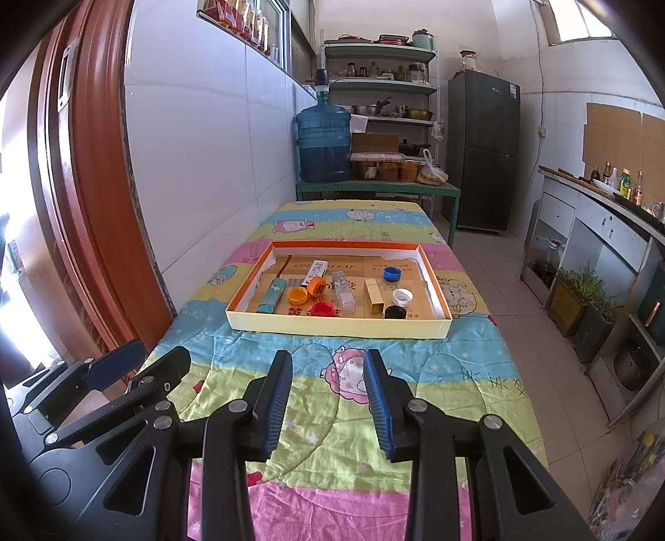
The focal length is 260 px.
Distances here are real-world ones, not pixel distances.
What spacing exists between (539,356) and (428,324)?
102.8cm

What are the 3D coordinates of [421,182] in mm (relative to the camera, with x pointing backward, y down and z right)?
(-1124, -539, 453)

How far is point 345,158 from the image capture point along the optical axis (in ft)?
3.689

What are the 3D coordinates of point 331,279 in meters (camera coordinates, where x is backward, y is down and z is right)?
(-0.429, -0.019, 0.003)

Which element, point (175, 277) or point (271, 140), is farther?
point (271, 140)

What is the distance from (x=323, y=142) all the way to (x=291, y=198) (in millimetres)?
326

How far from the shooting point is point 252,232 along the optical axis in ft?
2.239

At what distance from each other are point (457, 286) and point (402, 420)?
39.9 centimetres

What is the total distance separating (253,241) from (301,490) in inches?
21.39

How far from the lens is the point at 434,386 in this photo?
25.4 cm

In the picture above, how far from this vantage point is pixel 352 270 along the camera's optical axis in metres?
0.456

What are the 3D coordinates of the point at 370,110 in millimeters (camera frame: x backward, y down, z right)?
(-1747, -1521, 346)

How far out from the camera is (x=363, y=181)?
3.774 ft

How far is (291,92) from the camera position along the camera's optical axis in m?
0.921

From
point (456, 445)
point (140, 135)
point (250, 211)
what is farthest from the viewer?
point (250, 211)

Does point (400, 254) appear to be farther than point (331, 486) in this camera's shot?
Yes

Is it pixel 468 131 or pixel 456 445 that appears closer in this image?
pixel 456 445

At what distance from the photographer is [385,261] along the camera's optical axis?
0.485 metres

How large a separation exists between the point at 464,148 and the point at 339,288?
6.612 feet

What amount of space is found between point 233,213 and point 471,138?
2007 mm

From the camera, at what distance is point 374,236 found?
59.7cm

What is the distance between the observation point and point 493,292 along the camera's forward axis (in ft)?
4.138

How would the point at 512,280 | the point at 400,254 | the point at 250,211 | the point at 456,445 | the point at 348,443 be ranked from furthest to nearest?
the point at 512,280
the point at 250,211
the point at 400,254
the point at 348,443
the point at 456,445
